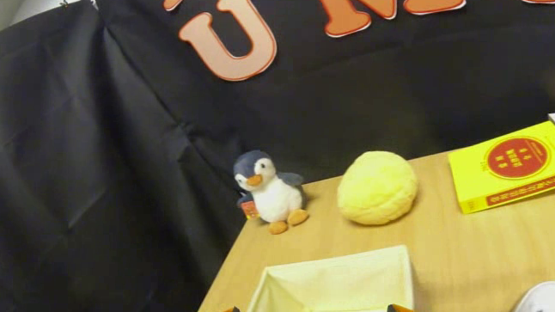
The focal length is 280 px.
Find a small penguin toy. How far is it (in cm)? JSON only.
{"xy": [272, 187], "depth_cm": 66.8}
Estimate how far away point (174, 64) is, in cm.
78.0
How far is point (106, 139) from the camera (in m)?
0.759
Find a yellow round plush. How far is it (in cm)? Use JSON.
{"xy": [375, 193], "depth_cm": 51.8}
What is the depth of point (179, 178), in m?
0.936
